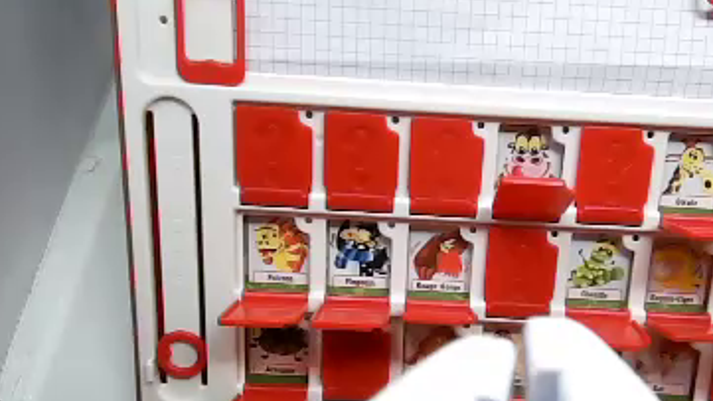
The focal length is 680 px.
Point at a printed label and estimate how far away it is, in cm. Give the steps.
Location: (356, 241)
Edges: (331, 256), (390, 259)
Apparent size = √((390 − 331)² + (259 − 256)²) = 59 px
True size ≈ 2.4 cm
Distance from the camera = focal length × true size / apparent size = 680 × 2.4 / 59 = 27.7 cm
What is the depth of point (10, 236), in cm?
30.6
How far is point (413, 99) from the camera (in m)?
0.253
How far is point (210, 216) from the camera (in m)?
0.262
